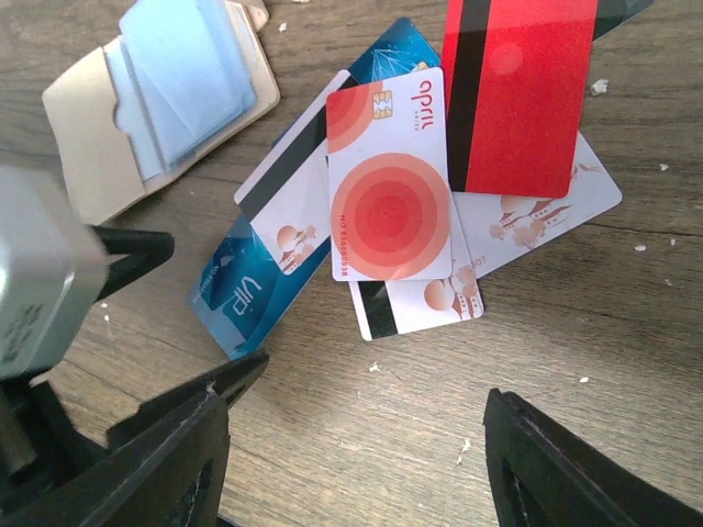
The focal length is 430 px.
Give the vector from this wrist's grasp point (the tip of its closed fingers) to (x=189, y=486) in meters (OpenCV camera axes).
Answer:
(-0.033, 0.009, -0.013)

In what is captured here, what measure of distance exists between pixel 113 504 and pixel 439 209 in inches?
5.74

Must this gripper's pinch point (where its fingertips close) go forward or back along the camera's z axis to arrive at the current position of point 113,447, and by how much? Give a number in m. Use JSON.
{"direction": "forward", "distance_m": 0.032}

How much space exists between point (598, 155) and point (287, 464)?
0.190 m

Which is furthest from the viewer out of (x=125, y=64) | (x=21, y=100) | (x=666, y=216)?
(x=21, y=100)

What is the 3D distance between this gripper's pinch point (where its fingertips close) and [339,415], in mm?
107

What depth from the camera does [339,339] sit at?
19.6 cm

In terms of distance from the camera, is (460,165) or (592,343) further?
(460,165)

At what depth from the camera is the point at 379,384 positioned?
0.187 meters

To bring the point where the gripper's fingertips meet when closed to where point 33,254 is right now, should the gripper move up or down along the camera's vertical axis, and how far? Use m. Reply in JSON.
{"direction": "up", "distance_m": 0.036}

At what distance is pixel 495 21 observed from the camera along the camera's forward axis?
0.537 feet

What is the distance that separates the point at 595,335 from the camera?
149 mm

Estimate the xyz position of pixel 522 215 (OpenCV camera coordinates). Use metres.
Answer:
(0.065, -0.018, 0.160)

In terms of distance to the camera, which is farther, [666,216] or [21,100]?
[21,100]

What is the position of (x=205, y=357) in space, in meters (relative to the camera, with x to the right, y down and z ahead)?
(-0.078, 0.051, 0.234)

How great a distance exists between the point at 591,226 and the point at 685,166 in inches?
1.29

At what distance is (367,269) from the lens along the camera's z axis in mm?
188

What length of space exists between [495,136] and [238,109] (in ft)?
0.408

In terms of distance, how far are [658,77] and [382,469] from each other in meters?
0.181

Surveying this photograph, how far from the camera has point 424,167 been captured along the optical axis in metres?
0.176

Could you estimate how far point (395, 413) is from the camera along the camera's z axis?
0.183 m

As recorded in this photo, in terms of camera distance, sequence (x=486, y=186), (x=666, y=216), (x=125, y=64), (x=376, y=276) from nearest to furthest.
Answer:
(x=666, y=216)
(x=486, y=186)
(x=376, y=276)
(x=125, y=64)

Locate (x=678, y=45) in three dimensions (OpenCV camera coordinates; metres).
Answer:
(0.107, -0.071, 0.139)

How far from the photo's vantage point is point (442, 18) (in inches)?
6.86

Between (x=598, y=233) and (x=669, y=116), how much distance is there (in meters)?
0.043

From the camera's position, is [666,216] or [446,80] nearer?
[666,216]

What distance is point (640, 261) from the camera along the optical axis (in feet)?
0.470
